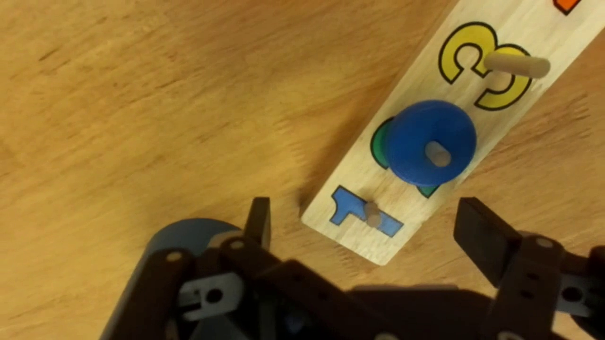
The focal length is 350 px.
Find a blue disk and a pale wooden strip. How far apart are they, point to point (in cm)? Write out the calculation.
Blue disk: pixel (412, 142), depth ≈ 14.3 cm
Pale wooden strip: pixel (395, 193), depth ≈ 16.9 cm
Gap in the image plane ≈ 2.3 cm
Depth gap = 16.9 - 14.3 = 2.6 cm
Straight-line distance = sqrt(gap in the image plane^2 + depth gap^2) = sqrt(2.3^2 + 2.6^2) = 3.5 cm
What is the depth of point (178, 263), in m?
0.102
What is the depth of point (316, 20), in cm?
14.8
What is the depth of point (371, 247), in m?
0.183
